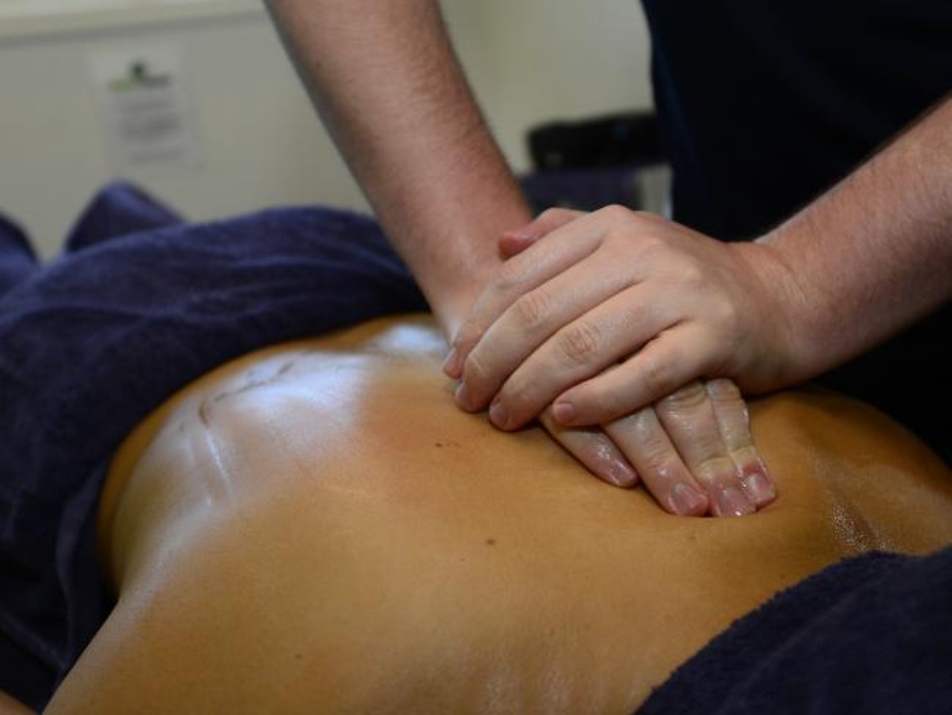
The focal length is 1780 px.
Would the printed sign on wall at (145, 107) go between two walls 0.4 metres apart? Return JSON. -> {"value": true}
What is the true length of the printed sign on wall at (145, 107), not its size in pixels? Give it in meters. Return JSON. -> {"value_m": 0.28}
What's the camera depth reading for the printed sign on wall at (145, 107)? Give it in meters. Return JSON. -> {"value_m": 4.00}
